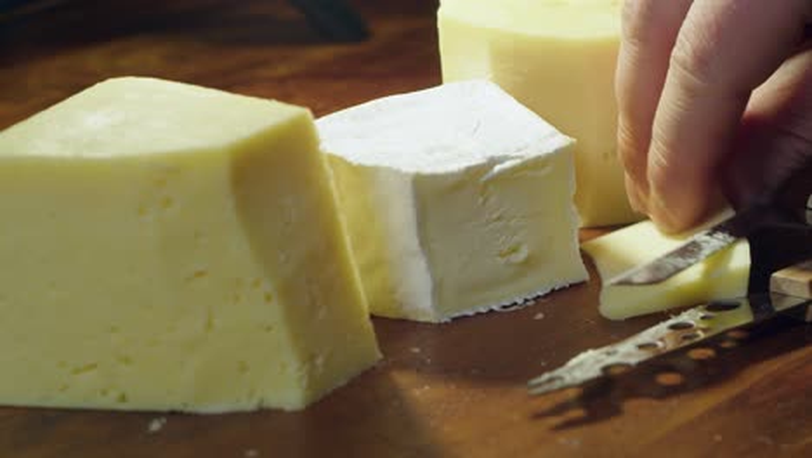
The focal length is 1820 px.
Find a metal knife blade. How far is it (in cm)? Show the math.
Location: (694, 248)
Endpoints: (606, 285), (766, 212)
Size in the image = √((766 − 606)² + (285 − 212)²) = 176 px
Physical size ≈ 4.2 cm
Distance = focal length × physical size / size in the image = 1820 × 4.2 / 176 = 43.4 cm
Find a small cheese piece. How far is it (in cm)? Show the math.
Location: (455, 200)
Endpoints: (320, 127), (583, 273)
Size in the image = √((583 − 320)² + (273 − 127)²) = 301 px
Physical size ≈ 7.4 cm
Distance = focal length × physical size / size in the image = 1820 × 7.4 / 301 = 44.7 cm
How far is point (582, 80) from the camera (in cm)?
47.8
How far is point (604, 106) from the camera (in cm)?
48.1
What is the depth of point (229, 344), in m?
0.416
